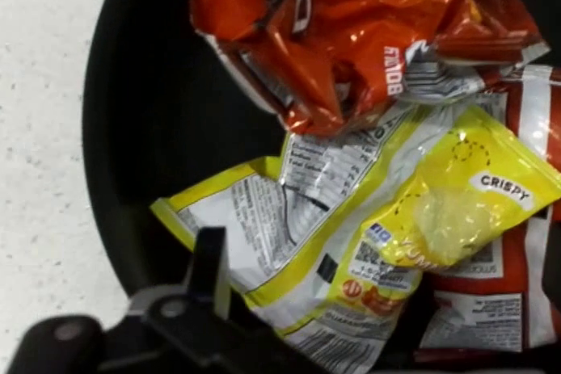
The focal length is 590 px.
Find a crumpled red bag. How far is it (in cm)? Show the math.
Position in the image: (352, 18)
Edges: (213, 48), (525, 8)
Span in the image = √((525 − 213)² + (48 − 8)²) = 315 px
Actual span ≈ 11.9 cm
Distance from the camera = focal length × actual span ÷ span in the image = 590 × 11.9 ÷ 315 = 22.3 cm
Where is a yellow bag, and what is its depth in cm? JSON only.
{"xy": [401, 220], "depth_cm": 24.8}
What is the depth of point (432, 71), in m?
0.219
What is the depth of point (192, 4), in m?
0.217
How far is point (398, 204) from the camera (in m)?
0.250
